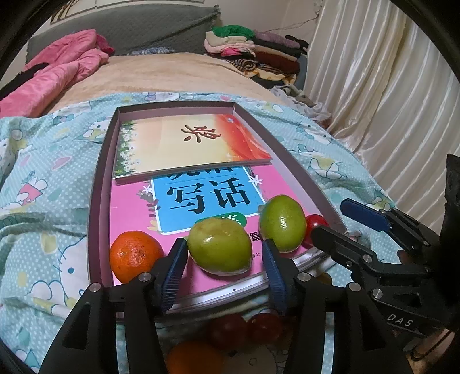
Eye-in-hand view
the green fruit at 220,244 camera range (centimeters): 10.1
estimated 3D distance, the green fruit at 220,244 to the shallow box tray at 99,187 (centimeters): 12.9
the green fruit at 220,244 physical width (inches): 1.6
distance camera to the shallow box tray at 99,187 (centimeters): 13.8
